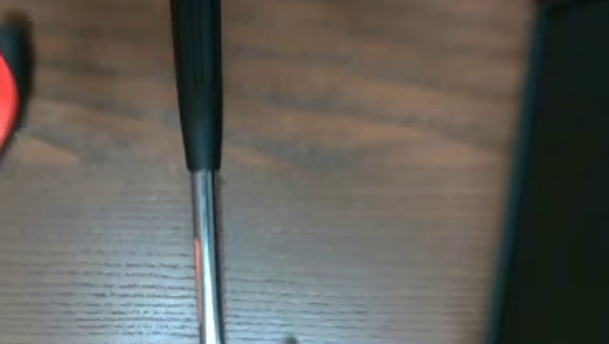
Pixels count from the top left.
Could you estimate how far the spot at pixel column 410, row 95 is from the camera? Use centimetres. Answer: Close to 20.7 centimetres.
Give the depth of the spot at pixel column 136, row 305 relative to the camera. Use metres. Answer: Its depth is about 0.201 metres.
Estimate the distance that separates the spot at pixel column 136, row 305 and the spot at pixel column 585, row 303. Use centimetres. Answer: It's about 15.4 centimetres.
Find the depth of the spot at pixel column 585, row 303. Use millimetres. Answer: The camera is 173 millimetres from the spot at pixel column 585, row 303.
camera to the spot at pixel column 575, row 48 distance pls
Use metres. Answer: Around 0.188 metres.
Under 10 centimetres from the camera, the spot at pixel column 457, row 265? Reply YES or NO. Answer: NO.
